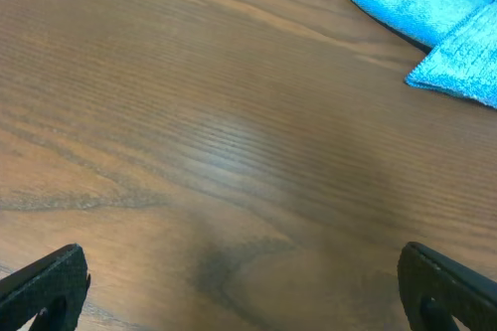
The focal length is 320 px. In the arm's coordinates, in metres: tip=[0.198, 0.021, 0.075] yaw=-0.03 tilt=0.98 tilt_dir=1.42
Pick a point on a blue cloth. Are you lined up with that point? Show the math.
Blue cloth: at (482, 16)
Where the gripper would land if it went straight down: (207, 302)
Error right in the image ≈ 0.227 m
Error up in the image ≈ 0.230 m
Image right, in the arm's axes = (cos(yaw), sin(yaw)) = (cos(-0.03), sin(-0.03)) = (1.000, -0.030)
Image up, in the arm's axes = (-sin(yaw), cos(yaw)) = (0.030, 1.000)
Move = error right · image right + error up · image up = 0.227 · (1.000, -0.030) + 0.230 · (0.030, 1.000) = (0.234, 0.223) m
Goal = tip + move = (0.198, 0.021) + (0.234, 0.223) = (0.432, 0.244) m
Length of the move = √(0.234² + 0.223²) = 0.323 m
Lined up (within 0.02 m)? 0.323 ≥ 0.02, so no
